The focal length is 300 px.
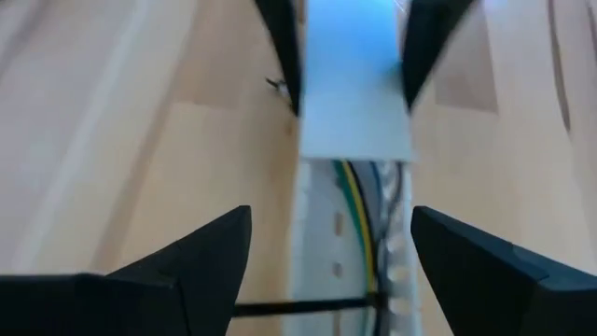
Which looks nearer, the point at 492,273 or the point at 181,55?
the point at 492,273

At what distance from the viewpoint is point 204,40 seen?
235mm

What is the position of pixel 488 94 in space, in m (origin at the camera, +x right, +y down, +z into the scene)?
(0.142, -0.058, 0.227)

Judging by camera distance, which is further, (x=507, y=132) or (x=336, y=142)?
(x=507, y=132)

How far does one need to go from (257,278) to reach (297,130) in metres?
0.099

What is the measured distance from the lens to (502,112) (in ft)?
0.725

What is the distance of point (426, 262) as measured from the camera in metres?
0.096

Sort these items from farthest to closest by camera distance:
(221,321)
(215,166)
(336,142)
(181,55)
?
(181,55), (215,166), (336,142), (221,321)

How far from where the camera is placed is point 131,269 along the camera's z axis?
0.205 feet

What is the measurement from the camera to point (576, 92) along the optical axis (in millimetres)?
232

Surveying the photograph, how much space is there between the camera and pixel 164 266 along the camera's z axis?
0.208ft

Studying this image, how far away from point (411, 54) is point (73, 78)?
0.750 ft

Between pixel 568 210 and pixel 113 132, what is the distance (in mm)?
304

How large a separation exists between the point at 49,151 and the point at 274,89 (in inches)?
6.02

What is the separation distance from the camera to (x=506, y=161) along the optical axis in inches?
8.09

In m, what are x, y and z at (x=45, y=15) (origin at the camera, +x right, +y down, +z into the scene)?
(-0.203, -0.123, 0.237)

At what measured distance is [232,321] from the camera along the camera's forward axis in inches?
6.32
